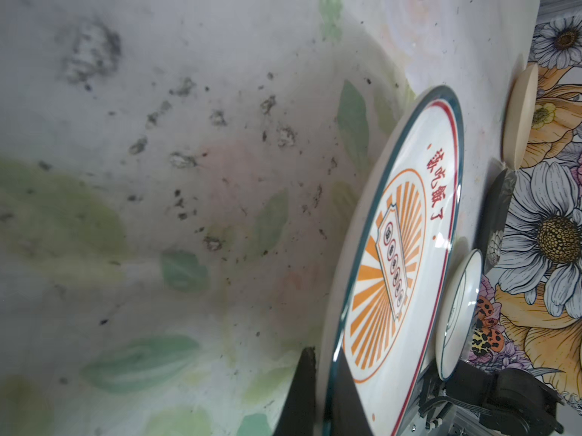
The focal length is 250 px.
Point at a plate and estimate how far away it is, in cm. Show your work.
Pixel: (454, 308)
Edge pixels: (445, 380), (466, 256)
Size in the image = sqrt((466 - 445)^2 + (380 - 256)^2) = 126 px
Real size: about 18.9 cm
Depth = focal length * real size / size in the image = 250 * 18.9 / 126 = 37.5 cm
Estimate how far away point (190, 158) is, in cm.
9.2
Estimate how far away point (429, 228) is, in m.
0.200
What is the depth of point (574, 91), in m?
0.597
